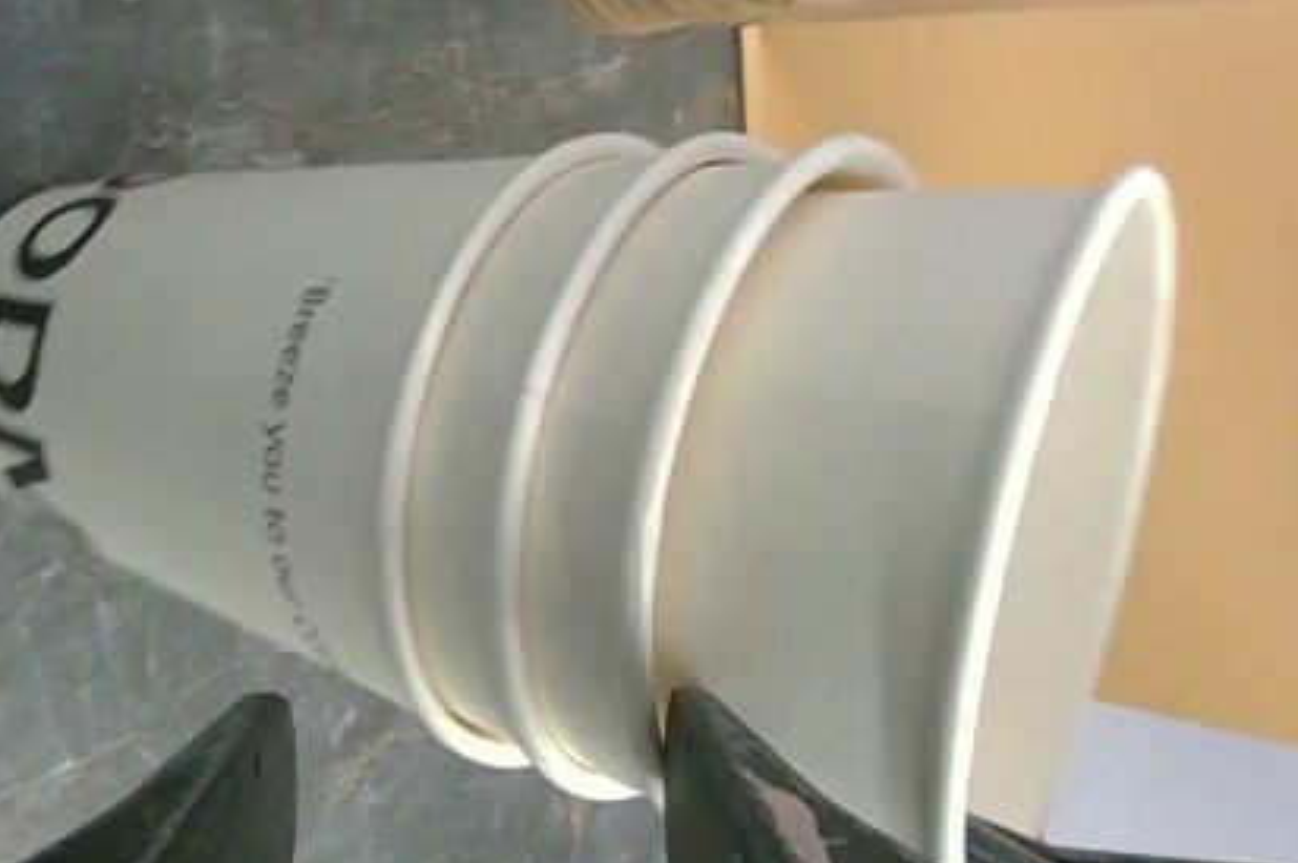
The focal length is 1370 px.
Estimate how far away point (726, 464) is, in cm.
14.0
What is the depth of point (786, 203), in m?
0.146
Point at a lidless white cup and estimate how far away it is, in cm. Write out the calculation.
Position in the image: (593, 533)
Edge pixels: (534, 751), (781, 165)
Size in the image = √((781 - 534)² + (751 - 165)²) = 636 px
Actual size ≈ 7.2 cm
Distance from the camera = focal length · actual size / size in the image = 1370 · 7.2 / 636 = 15.5 cm
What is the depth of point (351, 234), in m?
0.176
